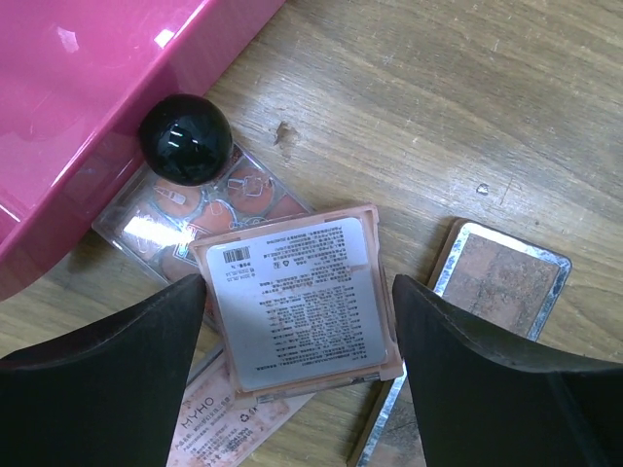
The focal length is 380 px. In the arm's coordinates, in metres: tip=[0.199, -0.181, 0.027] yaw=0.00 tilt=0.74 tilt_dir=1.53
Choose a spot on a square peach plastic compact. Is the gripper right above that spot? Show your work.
Square peach plastic compact: at (304, 310)
Going straight down, the gripper lands at: (297, 286)
Offset right in the image ≈ 0.002 m
Offset up in the image ≈ -0.009 m
Image right, in the arm's axes = (cos(yaw), sin(yaw)) = (cos(0.00), sin(0.00)) = (1.000, 0.000)
Image up, in the arm's axes = (-sin(yaw), cos(yaw)) = (0.000, 1.000)
Move = offset right × image right + offset up × image up = 0.002 × (1.000, 0.000) + (-0.009) × (0.000, 1.000) = (0.002, -0.009) m
Target = tip + move = (0.199, -0.181) + (0.002, -0.009) = (0.201, -0.190) m
Distance to move = √(0.002² + (-0.009)²) = 0.009 m
Lined up (within 0.02 m)? 0.009 < 0.02, so yes
